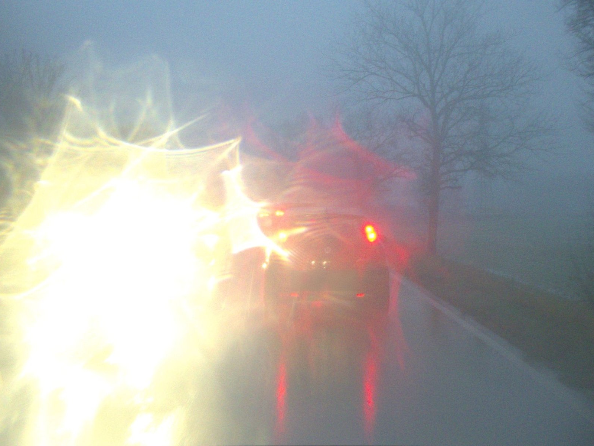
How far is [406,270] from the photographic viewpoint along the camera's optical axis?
51.8 ft

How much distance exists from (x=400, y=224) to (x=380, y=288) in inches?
33.1

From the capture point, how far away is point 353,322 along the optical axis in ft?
52.0

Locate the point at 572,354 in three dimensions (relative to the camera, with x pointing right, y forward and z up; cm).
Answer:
(271, 1249, -128)

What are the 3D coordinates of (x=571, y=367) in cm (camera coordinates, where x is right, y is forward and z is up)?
(267, 1233, -140)

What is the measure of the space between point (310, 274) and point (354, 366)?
1256 mm

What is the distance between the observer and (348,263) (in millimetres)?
15881

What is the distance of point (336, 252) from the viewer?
52.2 ft

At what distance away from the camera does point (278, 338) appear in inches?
623

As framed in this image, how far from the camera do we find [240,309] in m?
15.8

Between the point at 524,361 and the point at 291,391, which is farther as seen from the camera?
the point at 291,391

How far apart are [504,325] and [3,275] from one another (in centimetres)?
1249

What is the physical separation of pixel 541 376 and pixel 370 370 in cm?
467

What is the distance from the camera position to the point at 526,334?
48.3 feet

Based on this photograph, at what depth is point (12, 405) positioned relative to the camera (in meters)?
9.36

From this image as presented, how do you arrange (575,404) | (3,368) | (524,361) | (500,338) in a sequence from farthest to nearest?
(500,338)
(524,361)
(3,368)
(575,404)

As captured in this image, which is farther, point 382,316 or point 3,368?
point 382,316

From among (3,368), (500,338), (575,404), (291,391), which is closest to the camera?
(575,404)

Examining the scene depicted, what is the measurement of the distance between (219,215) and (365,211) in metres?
44.6

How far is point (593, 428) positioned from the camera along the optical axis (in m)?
8.71

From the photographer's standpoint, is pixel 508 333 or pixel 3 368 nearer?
pixel 3 368

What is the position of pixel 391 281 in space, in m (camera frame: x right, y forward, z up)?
(1.18, 15.83, -0.72)

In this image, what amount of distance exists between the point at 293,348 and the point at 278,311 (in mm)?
510
